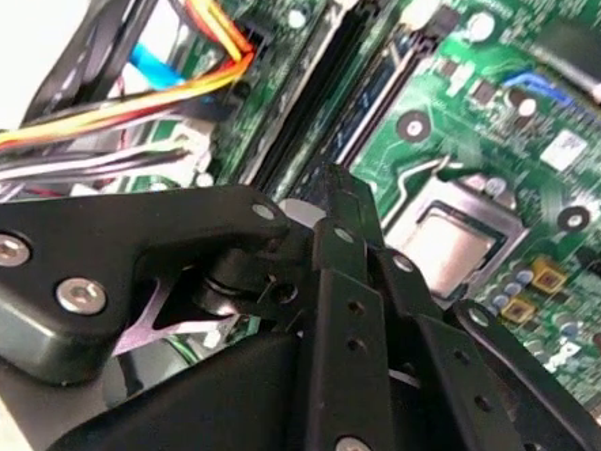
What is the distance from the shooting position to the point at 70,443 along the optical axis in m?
0.059

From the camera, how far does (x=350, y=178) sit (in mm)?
167

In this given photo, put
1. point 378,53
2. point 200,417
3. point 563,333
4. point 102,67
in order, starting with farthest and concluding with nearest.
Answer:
point 563,333, point 378,53, point 102,67, point 200,417

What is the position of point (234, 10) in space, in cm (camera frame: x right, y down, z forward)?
(-2.1, -6.9, 17.4)

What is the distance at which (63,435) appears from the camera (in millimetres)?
62

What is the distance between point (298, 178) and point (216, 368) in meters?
0.130

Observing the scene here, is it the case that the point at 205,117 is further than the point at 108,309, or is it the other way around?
the point at 205,117

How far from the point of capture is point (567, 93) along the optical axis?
0.156m

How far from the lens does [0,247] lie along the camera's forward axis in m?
0.075

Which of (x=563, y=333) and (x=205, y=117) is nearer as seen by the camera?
(x=205, y=117)

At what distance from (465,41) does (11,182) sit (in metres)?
0.146

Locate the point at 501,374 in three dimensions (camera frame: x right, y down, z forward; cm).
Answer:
(4.2, 3.1, 11.1)

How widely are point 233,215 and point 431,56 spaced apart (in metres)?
0.102

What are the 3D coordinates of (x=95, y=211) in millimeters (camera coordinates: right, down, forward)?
(-35, -2, 92)

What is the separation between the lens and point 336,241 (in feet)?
0.410

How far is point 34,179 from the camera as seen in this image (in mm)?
150

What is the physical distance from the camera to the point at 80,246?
0.083 meters

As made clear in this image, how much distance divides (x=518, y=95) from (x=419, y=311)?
4.03 inches

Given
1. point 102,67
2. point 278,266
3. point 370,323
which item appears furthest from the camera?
point 102,67

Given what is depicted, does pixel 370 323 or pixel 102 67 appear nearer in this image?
pixel 370 323

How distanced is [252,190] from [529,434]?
0.253ft

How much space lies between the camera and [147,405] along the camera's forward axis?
6.7 cm
